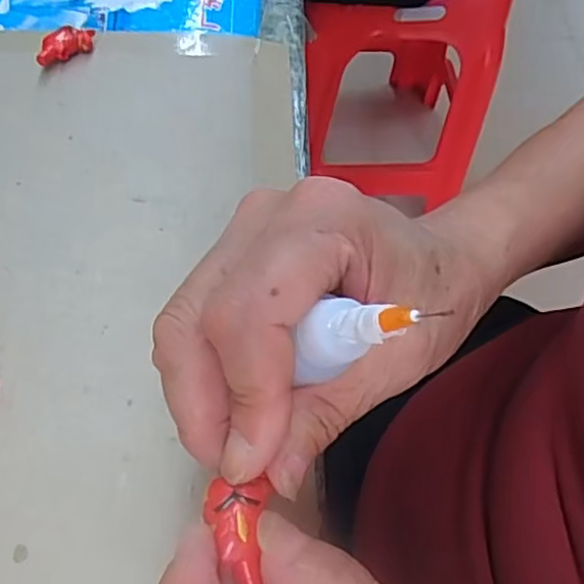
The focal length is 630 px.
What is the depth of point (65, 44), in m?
0.362
